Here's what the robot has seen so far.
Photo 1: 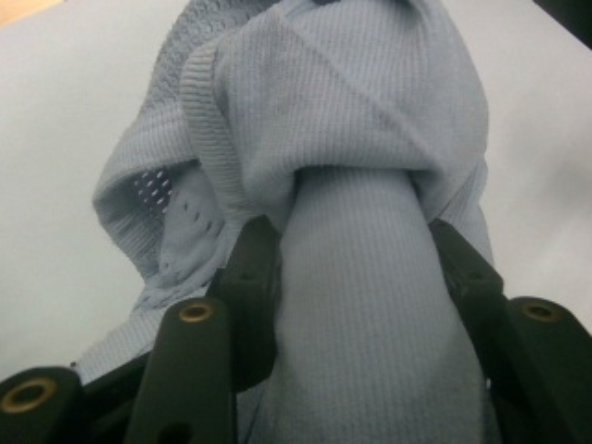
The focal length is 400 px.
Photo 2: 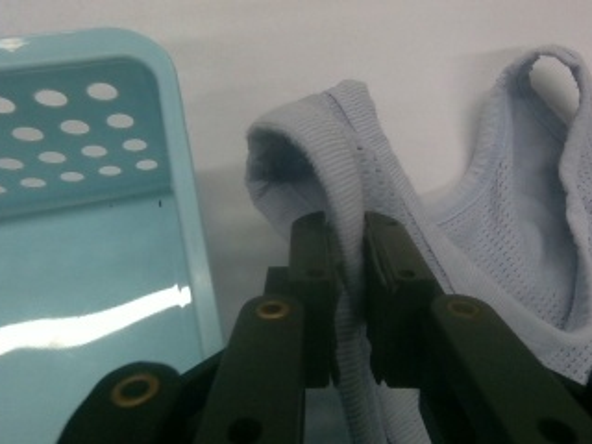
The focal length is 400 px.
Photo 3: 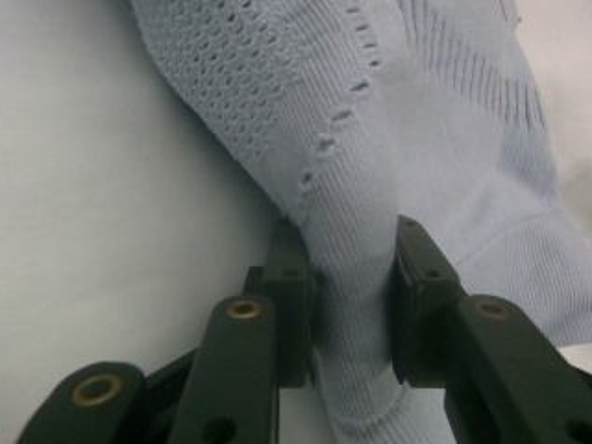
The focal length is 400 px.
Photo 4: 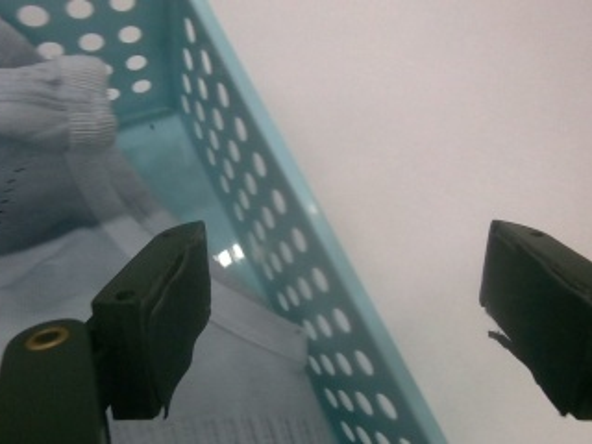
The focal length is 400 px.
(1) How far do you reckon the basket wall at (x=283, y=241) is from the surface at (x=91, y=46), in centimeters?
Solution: 10.7
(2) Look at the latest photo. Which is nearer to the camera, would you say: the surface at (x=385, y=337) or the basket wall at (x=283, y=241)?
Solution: surface at (x=385, y=337)
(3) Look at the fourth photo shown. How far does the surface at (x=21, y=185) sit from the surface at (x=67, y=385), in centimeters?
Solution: 12.3
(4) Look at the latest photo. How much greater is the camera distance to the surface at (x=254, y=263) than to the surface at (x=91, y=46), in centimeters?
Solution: 3.5
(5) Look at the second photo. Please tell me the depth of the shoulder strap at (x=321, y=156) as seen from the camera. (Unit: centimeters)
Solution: 9.6
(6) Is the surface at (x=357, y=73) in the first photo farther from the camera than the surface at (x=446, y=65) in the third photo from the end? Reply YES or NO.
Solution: NO
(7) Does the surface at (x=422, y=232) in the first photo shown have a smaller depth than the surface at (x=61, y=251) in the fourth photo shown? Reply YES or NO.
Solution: YES
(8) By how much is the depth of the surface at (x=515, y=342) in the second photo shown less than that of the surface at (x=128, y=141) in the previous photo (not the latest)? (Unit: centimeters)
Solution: 5.8
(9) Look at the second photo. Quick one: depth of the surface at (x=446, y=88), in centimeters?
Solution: 22.0
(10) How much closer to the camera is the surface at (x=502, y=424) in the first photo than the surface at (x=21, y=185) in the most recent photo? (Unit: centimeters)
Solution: 8.8
